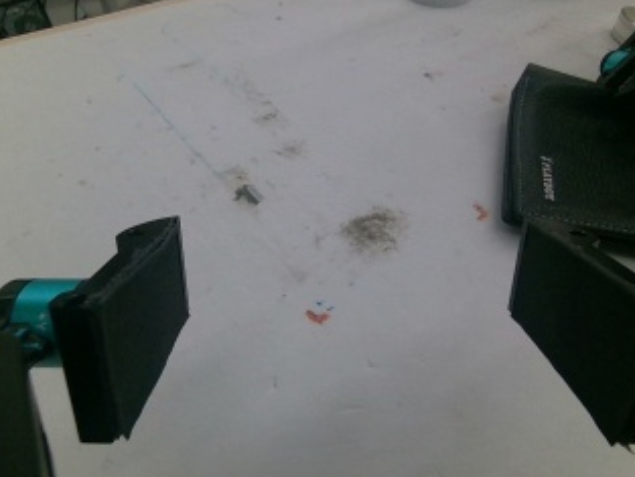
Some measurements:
Pixel (x=469, y=132) closer than 0.2 m to the lens? -> No.
Distance from camera: which is greater, pixel (x=293, y=443) or pixel (x=51, y=256)? -> Pixel (x=51, y=256).
Distance from camera to pixel (x=7, y=149): does it exceed 0.4 m? -> No.
At what distance from the camera does pixel (x=341, y=187) appear? -> About 0.229 m.
Please identify which of pixel (x=530, y=344) and pixel (x=240, y=270) is nearest the camera. -> Pixel (x=530, y=344).
